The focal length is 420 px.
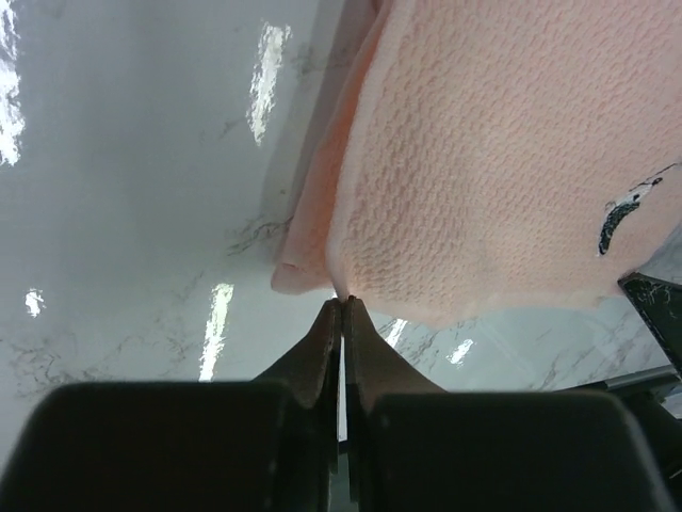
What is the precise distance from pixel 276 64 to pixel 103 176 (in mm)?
57

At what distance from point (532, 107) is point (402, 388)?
13.0 cm

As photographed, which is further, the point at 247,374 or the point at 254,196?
the point at 247,374

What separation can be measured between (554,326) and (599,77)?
18.2 centimetres

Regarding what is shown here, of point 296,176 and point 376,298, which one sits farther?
point 376,298

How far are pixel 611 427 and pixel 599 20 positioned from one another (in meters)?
0.17

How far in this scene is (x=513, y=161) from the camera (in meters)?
0.17

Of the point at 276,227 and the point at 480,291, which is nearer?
the point at 276,227

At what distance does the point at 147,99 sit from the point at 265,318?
93 millimetres

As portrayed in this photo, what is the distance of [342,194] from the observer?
141 millimetres

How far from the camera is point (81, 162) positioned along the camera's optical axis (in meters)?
0.11

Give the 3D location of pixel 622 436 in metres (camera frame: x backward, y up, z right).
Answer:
(-0.032, -0.014, 0.022)

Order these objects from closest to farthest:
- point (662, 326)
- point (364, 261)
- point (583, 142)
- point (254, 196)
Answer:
1. point (254, 196)
2. point (364, 261)
3. point (583, 142)
4. point (662, 326)

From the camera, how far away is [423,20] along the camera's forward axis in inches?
4.79

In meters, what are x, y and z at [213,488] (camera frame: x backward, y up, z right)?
(-0.030, -0.017, -0.010)

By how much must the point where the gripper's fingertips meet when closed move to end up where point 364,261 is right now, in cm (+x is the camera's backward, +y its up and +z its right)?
(-0.8, 1.7, 0.8)

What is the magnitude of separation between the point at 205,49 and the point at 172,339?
0.336 ft

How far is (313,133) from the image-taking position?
0.13 metres

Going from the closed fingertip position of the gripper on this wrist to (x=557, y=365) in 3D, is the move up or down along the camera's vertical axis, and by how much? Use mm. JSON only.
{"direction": "down", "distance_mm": 69}

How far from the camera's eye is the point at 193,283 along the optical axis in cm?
14.6

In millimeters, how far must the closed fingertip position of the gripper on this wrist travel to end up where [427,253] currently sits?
44

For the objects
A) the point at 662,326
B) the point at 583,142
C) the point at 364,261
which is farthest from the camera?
the point at 662,326

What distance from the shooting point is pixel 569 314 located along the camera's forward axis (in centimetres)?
29.0

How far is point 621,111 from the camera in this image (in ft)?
0.59

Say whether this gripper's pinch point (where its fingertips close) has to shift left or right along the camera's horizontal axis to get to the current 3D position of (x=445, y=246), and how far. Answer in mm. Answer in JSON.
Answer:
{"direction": "right", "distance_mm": 42}

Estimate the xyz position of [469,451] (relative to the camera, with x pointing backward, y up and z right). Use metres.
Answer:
(-0.031, -0.015, 0.009)

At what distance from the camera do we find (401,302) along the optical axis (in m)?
0.18
